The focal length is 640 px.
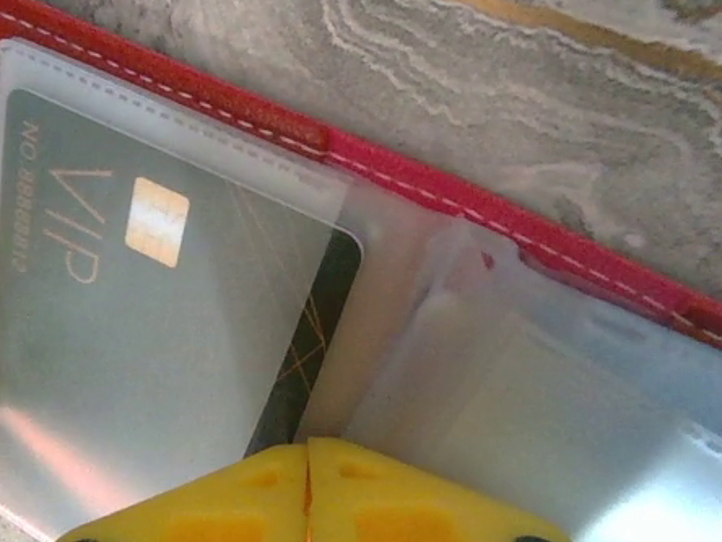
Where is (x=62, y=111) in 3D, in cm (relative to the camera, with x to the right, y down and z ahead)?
(-4.2, -2.3, 8.5)

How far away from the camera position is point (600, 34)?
0.07 m

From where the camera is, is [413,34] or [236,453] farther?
[236,453]

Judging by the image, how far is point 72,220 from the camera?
0.303 ft

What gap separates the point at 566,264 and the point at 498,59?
2.4cm

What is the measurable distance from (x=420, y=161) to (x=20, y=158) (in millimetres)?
61

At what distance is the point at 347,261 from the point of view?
82 millimetres

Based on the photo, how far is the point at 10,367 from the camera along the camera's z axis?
0.11 meters

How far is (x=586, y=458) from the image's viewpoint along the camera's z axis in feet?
0.27

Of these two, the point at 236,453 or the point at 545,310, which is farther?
the point at 236,453

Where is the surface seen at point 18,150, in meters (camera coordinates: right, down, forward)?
(-0.052, -0.018, 0.091)

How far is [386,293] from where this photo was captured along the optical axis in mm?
82

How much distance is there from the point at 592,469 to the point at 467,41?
0.05 meters

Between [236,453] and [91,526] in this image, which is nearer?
[91,526]

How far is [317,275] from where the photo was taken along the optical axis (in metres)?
0.08

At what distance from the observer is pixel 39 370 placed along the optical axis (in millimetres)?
108

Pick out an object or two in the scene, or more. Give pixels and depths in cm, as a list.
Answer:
- red card holder (267, 132): 7.9 cm
- dark credit card (130, 311): 9.6 cm
